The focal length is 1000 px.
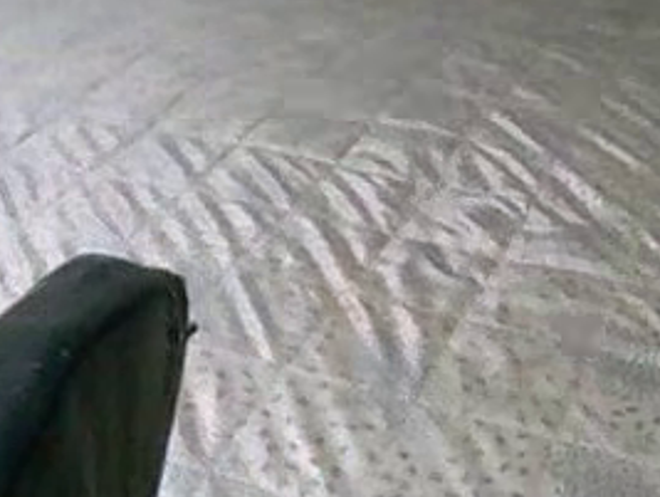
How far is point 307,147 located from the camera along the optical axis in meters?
0.95

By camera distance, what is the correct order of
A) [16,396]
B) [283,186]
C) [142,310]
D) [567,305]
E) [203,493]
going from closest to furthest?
[16,396]
[142,310]
[203,493]
[567,305]
[283,186]

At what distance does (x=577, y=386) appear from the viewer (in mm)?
668

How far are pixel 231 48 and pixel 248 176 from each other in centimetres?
29.4

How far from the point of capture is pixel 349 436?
0.64 meters

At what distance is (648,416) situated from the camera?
645 mm

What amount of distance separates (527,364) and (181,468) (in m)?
0.24

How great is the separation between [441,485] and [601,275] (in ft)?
0.84

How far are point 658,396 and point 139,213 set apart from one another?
439 mm

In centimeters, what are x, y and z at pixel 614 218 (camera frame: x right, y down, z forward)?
(24.3, -2.5, 84.6)

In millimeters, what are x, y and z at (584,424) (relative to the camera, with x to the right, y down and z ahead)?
(164, 113, 639)

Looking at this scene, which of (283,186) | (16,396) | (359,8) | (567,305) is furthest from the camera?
(359,8)

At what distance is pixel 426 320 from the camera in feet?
2.40

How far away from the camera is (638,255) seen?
79.9 centimetres

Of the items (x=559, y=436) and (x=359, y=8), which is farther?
(x=359, y=8)

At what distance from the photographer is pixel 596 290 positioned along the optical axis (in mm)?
760

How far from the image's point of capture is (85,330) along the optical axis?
0.275 ft

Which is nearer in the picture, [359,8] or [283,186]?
[283,186]

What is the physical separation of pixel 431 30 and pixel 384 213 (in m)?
0.43

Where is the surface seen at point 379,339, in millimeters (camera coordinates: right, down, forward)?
(36, 64, 714)

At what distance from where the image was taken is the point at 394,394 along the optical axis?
66.7 cm

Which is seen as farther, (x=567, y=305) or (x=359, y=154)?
(x=359, y=154)

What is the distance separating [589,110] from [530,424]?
48.3cm
